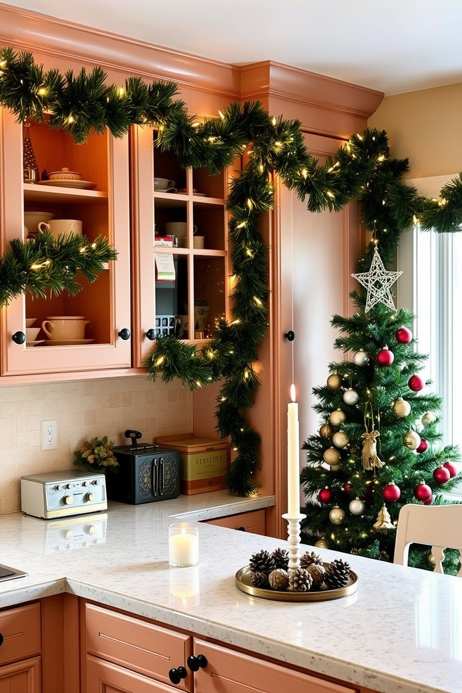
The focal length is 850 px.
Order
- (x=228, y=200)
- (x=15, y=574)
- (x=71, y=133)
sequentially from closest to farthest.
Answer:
(x=15, y=574)
(x=71, y=133)
(x=228, y=200)

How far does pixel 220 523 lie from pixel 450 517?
3.23ft

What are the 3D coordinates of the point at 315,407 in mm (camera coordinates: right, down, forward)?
(326, 236, 3287)

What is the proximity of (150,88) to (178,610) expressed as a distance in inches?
71.4

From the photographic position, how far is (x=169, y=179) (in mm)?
3092

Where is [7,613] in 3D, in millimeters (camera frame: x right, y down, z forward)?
(-573, 683, 2170)

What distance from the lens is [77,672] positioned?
2.28 meters

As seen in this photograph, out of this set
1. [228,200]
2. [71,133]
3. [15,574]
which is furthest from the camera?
[228,200]

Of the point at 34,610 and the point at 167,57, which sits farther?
the point at 167,57

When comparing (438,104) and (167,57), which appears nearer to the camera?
(167,57)

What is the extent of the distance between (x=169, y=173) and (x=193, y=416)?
3.59ft

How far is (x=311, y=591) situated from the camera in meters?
1.99

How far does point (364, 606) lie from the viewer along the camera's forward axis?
1942 mm

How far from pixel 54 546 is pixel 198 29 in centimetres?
173

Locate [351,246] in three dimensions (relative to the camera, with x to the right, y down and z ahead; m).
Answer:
(0.52, -0.43, 3.66)

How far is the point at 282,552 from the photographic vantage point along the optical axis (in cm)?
213

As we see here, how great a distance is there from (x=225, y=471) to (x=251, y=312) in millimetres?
667

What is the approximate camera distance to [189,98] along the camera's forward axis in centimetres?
313

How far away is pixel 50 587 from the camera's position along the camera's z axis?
2.21 metres

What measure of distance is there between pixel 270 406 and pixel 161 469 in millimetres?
489

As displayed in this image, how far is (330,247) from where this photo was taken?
11.7ft

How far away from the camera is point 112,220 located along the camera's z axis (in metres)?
2.86
